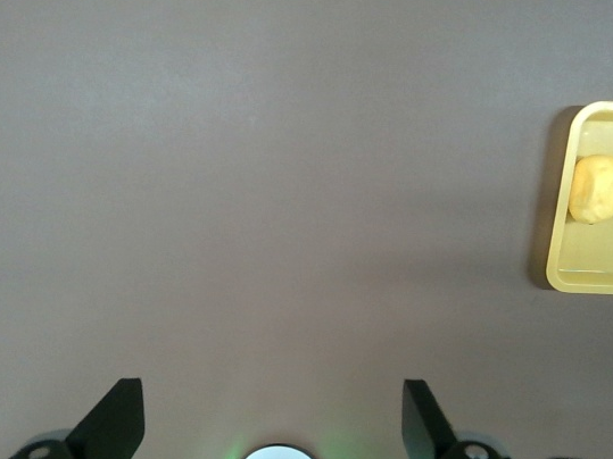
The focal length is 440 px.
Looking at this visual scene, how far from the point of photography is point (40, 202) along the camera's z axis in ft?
2.13

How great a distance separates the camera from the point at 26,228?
66.0 cm

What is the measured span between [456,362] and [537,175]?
30.2cm

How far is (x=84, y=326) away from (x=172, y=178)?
0.926 feet

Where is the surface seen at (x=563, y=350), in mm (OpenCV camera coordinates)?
(391, 185, 665)

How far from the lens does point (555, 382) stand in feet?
2.21

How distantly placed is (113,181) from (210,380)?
343 mm

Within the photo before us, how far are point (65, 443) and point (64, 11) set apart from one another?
2.146 feet

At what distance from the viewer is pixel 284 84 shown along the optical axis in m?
0.61

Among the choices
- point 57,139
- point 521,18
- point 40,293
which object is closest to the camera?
point 521,18

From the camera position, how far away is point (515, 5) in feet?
1.89

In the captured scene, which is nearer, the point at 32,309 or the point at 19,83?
the point at 19,83

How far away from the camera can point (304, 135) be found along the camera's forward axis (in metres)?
0.62

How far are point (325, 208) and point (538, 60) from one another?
0.34m

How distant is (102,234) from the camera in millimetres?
657

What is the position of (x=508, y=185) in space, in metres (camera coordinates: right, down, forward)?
(0.285, -0.061, 0.623)

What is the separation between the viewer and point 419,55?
0.59 metres

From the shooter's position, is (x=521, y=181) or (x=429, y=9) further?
(x=521, y=181)

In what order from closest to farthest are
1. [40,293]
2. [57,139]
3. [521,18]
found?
[521,18] → [57,139] → [40,293]

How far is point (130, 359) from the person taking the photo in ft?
2.29

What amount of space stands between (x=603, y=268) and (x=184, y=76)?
25.94 inches

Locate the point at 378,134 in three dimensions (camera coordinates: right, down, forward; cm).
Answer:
(9.9, -13.1, 61.5)

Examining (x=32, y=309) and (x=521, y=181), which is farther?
(x=32, y=309)
